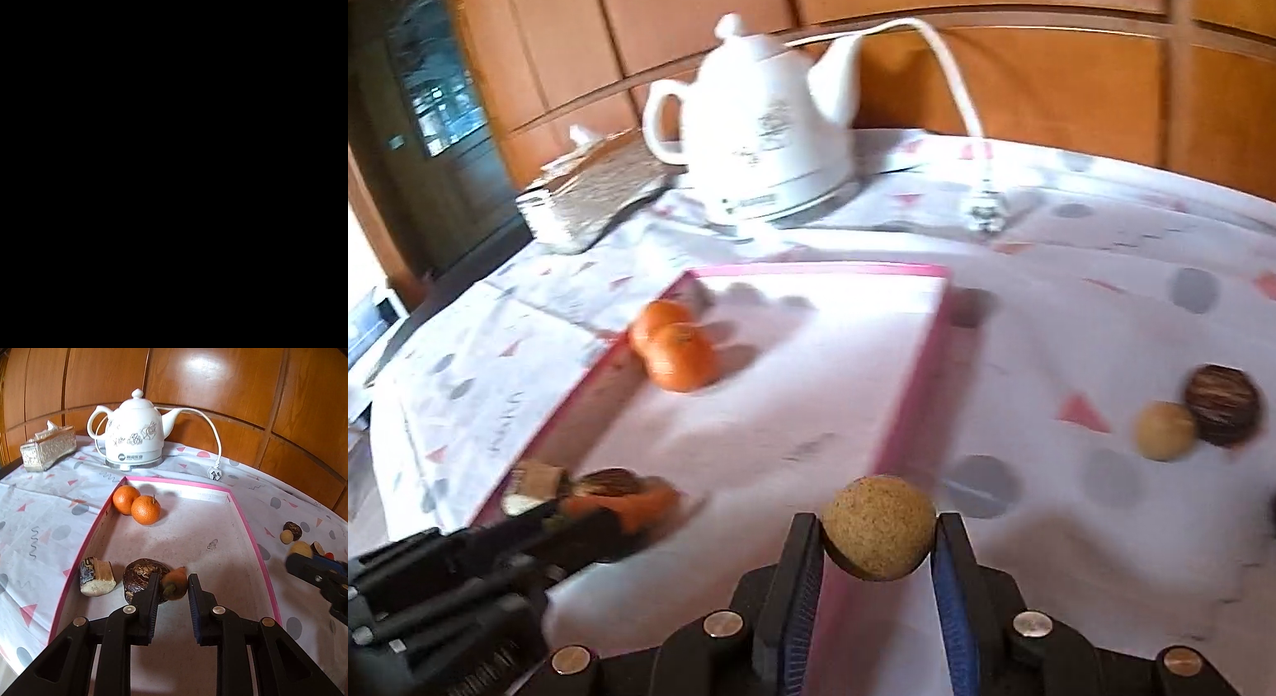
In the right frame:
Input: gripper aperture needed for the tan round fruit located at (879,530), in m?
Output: 0.025 m
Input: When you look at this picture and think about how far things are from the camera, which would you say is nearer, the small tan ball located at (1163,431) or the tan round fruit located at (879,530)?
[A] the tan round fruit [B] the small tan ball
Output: [A]
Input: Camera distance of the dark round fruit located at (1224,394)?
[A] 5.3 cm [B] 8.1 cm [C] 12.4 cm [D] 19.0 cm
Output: [D]
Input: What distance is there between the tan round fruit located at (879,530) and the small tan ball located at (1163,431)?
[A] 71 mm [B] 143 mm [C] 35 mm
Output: [B]
